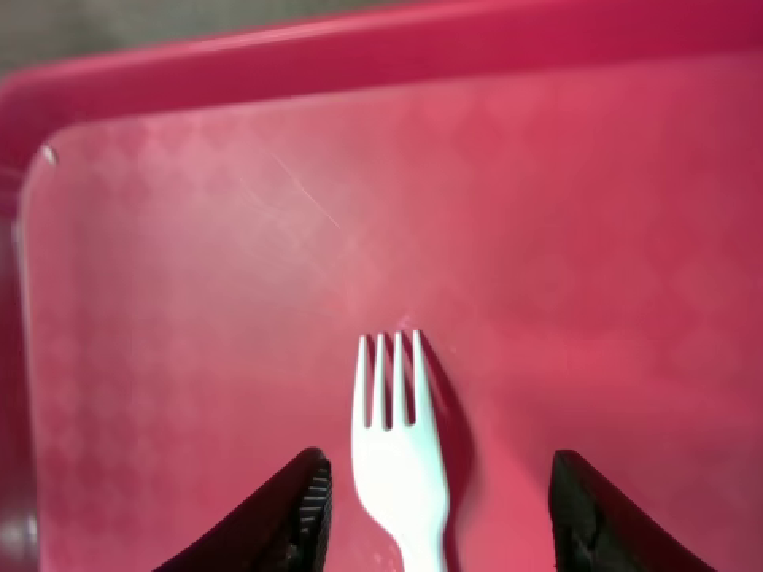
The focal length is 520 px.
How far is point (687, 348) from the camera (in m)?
0.118
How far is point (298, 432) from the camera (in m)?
0.153
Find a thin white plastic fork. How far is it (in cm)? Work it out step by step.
Position in the image: (399, 471)
Edge pixels: (353, 463), (439, 447)
Size in the image = √((439 − 353)² + (463 − 447)²) = 87 px
Real size ≈ 2.4 cm
Depth = focal length × real size ÷ size in the image = 520 × 2.4 ÷ 87 = 14.3 cm
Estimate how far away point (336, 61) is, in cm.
13.2
